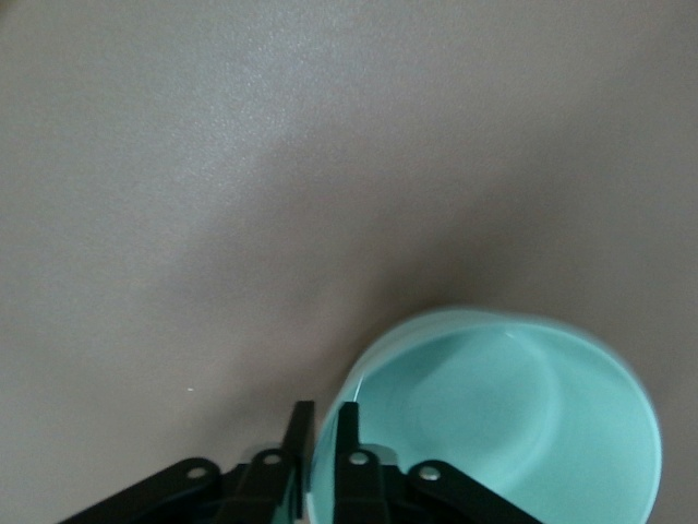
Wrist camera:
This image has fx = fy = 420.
Point to a bowl, then give the depth in centimeters. column 513, row 414, 18.4 centimeters
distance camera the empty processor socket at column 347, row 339 I don't see the empty processor socket anywhere in the frame.
need distance point column 486, row 429 to point column 274, row 323 10.5 centimeters
Identify whichever of point column 24, row 465 and point column 337, row 493 lies farther from the camera. point column 24, row 465
